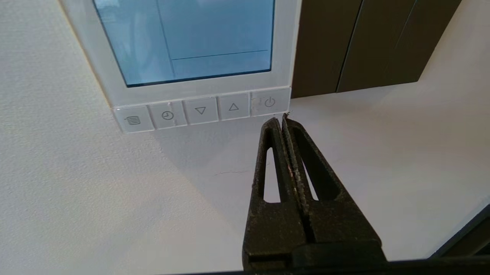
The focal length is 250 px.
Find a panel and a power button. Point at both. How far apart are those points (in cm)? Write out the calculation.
Panel: pixel (195, 90), depth ≈ 11.3 cm
Power button: pixel (269, 102), depth ≈ 12.4 cm
Offset across the image ≈ 3.6 cm
Depth offset = 12.4 - 11.3 = 1.1 cm
Total distance = √(offset across the image² + depth offset²) = √(3.6² + 1.1²) = 3.8 cm
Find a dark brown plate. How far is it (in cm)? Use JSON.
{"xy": [364, 41], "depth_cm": 12.1}
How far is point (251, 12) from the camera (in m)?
0.095
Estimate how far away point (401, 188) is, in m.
0.239
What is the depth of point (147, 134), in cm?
14.4
